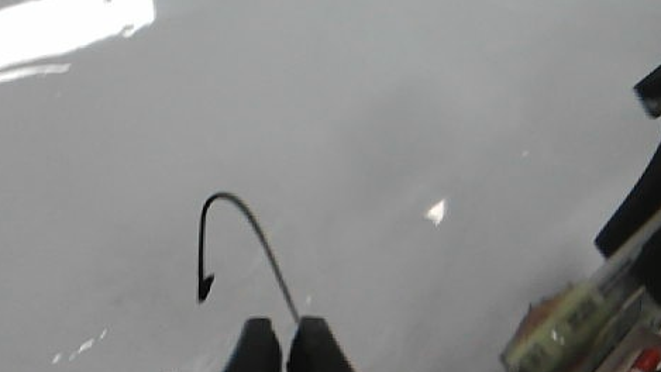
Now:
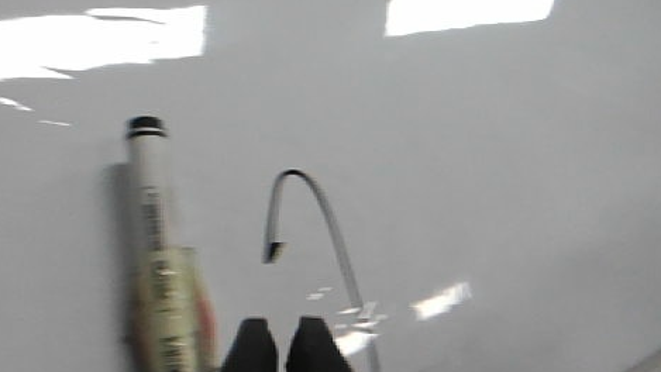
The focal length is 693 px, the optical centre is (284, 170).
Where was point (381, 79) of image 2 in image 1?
[293, 82]
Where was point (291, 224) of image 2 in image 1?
[220, 255]
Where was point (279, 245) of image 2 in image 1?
[211, 280]
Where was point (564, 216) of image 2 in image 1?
[493, 178]
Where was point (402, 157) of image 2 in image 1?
[325, 157]
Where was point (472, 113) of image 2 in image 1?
[390, 95]
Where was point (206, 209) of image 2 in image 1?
[133, 260]
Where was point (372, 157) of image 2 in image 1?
[295, 165]
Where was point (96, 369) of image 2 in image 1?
out of view
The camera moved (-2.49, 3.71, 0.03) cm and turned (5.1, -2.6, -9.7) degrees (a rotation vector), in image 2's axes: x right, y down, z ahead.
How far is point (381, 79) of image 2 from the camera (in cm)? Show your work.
Match in image 1: (293, 82)
Lens distortion: small
Without the rotation = (293, 82) rotated by (-5.1, 2.6, 9.7) degrees = (334, 149)
Disparity in y = 149 - 79 = 70 px
Pixels from centre = 149 - 170 = -21 px
Depth = (focal length × move down - pixels from centre × move ahead) / disparity = (693 × 3.71 - (-21) × 0.03) / 70 = (2571.03 - (-0.63)) / 70 = 2571.66 / 70 = 36.7 cm
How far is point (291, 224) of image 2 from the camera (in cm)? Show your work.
Match in image 1: (220, 255)
Lens distortion: small
Without the rotation = (220, 255) rotated by (-5.1, 2.6, 9.7) degrees = (232, 308)
Disparity in y = 308 - 224 = 84 px
Pixels from centre = 308 - 170 = 138 px
Depth = (focal length × move down - pixels from centre × move ahead) / disparity = (693 × 3.71 - 138 × 0.03) / 84 = (2571.03 - 4.14) / 84 = 2566.89 / 84 = 30.6 cm
